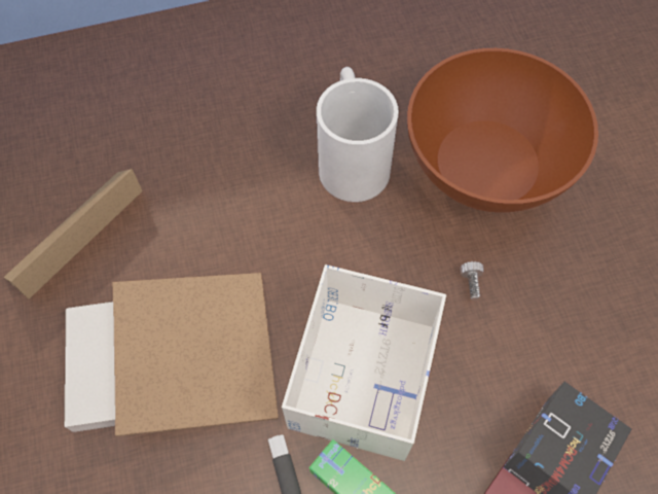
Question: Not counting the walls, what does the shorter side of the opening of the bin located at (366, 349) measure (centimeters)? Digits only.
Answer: 9.1

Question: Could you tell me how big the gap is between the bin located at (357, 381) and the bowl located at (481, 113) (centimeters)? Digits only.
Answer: 9.0

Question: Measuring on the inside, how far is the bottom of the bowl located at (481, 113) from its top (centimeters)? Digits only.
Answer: 6.3

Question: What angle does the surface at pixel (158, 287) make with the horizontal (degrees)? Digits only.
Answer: 10

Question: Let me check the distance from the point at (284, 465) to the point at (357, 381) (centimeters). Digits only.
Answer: 9.0

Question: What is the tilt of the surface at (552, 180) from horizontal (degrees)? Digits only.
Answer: 56

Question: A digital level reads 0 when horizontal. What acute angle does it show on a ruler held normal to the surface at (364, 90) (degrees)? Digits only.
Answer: 0

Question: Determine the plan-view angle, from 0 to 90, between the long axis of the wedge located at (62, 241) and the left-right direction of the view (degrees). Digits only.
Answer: 52

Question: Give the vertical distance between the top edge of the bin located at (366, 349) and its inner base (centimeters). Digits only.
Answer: 6.8

